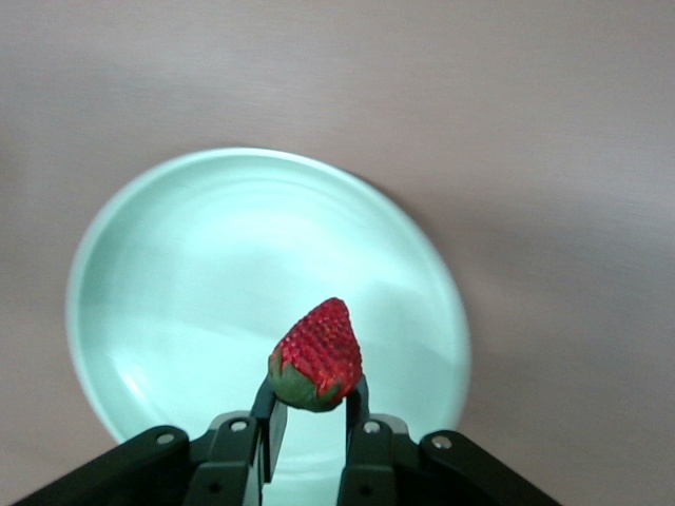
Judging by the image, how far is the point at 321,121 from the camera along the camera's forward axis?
0.647 ft

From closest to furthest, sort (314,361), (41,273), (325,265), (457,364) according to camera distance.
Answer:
(314,361) → (457,364) → (325,265) → (41,273)

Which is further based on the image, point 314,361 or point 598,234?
point 598,234

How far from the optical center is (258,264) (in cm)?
21.4

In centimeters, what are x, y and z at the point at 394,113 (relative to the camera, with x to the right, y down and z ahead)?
(2.5, -6.8, 19.2)

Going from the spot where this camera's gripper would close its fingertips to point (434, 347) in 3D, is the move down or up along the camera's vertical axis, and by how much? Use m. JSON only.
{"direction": "up", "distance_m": 0.019}

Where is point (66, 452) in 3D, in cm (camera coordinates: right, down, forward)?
(-18.0, 12.8, 26.6)

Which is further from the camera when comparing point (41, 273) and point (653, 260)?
point (41, 273)

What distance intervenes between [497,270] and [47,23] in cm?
25.5

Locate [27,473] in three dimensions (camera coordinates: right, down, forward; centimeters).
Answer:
(-21.1, 14.6, 27.5)

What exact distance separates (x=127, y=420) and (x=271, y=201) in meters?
0.15

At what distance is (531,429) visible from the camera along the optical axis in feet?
0.73

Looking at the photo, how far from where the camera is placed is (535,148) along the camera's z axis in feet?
0.62

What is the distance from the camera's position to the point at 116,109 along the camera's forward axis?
0.683 feet

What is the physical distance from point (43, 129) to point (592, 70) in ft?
0.89

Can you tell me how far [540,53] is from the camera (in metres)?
0.18

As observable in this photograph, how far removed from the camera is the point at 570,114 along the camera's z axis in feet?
0.60

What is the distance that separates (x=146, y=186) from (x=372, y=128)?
11.2 centimetres

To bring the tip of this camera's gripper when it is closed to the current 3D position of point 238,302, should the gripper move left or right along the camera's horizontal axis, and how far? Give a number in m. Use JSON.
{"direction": "left", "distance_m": 0.045}

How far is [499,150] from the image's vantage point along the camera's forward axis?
0.19 metres

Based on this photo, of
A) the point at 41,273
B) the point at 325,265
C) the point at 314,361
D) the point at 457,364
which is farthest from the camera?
the point at 41,273

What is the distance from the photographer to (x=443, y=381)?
194 mm

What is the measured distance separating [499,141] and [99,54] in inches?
7.90

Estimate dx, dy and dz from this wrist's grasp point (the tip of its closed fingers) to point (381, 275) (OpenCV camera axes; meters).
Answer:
(0.031, -0.053, 0.040)

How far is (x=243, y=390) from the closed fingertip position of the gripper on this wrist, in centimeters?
8.4

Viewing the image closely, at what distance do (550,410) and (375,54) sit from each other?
0.664ft

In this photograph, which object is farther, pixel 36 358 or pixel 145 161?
pixel 36 358
